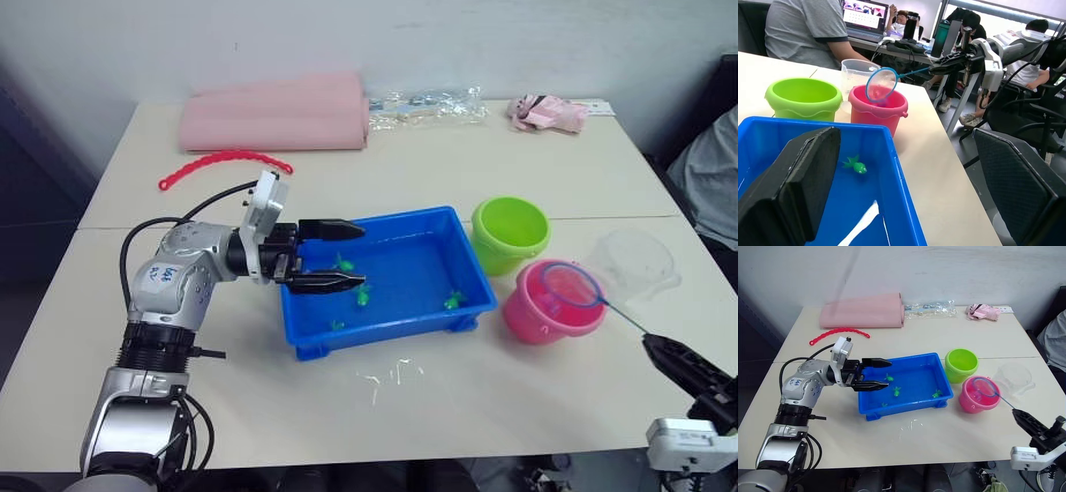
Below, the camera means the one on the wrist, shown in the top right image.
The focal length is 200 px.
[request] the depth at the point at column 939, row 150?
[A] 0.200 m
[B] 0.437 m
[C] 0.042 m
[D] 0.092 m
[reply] [B] 0.437 m
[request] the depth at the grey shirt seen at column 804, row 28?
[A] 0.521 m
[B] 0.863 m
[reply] [B] 0.863 m
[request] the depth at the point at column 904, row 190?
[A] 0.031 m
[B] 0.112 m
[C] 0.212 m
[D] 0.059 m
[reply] [C] 0.212 m
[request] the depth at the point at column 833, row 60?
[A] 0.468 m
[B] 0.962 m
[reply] [B] 0.962 m
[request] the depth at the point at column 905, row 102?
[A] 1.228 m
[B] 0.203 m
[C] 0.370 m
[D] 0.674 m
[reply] [C] 0.370 m
